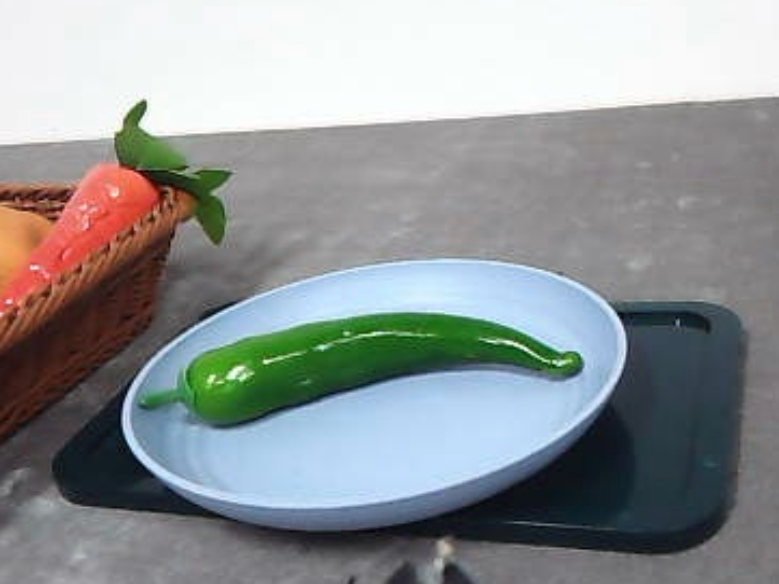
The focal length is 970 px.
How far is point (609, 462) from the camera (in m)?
0.352
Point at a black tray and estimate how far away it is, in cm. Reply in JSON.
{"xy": [648, 483], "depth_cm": 33.8}
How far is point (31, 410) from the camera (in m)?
0.439
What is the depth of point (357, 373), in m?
0.408
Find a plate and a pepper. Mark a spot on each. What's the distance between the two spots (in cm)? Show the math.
Plate: at (398, 451), depth ≈ 37.4 cm
Pepper: at (244, 380), depth ≈ 38.9 cm
Difference in the image plane ≈ 6.8 cm
Depth difference = 38.9 − 37.4 = 1.5 cm
Straight-line distance = √(difference in the image plane² + depth difference²) = √(6.8² + 1.5²) = 7.0 cm
